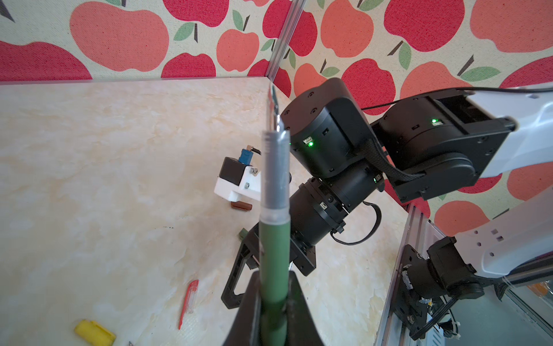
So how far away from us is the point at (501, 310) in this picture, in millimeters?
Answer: 518 millimeters
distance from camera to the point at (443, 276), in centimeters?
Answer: 35.9 centimeters
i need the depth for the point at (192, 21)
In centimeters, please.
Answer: 51.9 centimeters
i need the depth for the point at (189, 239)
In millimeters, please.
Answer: 304 millimeters
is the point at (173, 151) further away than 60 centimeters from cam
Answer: No
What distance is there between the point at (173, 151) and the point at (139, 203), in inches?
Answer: 4.8 inches
